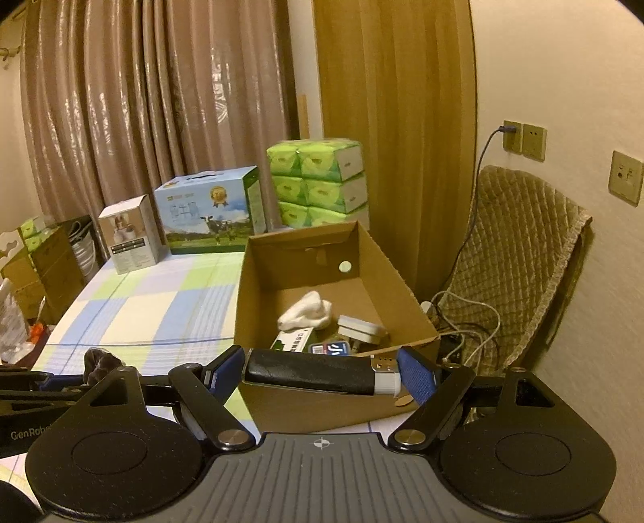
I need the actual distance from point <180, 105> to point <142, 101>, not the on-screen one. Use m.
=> 0.226
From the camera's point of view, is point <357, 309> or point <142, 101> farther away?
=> point <142, 101>
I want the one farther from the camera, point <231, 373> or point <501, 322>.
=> point <501, 322>
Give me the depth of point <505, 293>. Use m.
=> 0.706
